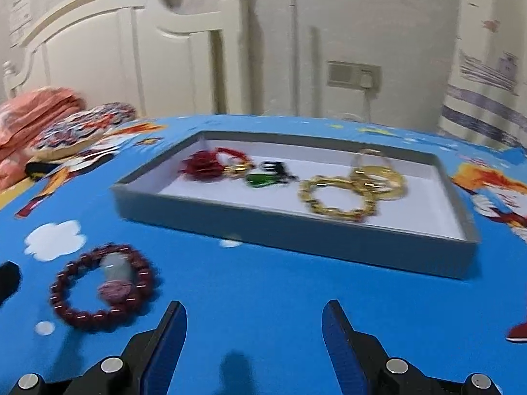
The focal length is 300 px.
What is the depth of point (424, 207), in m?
0.248
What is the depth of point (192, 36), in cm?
84.4
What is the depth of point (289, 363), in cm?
13.9
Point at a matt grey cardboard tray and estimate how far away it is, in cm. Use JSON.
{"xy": [284, 222], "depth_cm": 19.5}
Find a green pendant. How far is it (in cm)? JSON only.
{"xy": [255, 181], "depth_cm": 29.2}
